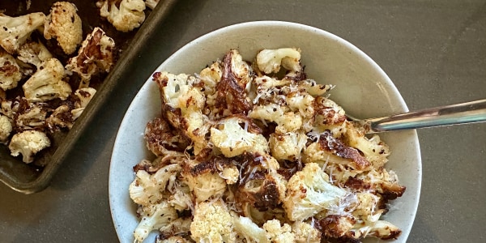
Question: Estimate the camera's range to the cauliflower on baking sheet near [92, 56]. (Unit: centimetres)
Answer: From the viewpoint of this photo, the cauliflower on baking sheet near [92, 56] is 53.5 cm away.

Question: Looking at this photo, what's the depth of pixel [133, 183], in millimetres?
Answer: From the viewpoint of this photo, pixel [133, 183] is 491 mm away.

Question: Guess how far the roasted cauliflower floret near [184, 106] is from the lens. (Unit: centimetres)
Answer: The roasted cauliflower floret near [184, 106] lies at roughly 47.7 cm from the camera.

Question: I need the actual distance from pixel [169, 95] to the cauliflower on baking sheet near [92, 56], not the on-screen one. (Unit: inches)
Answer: distance from pixel [169, 95] to the cauliflower on baking sheet near [92, 56] is roughly 3.2 in

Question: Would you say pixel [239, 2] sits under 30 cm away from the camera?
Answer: No.

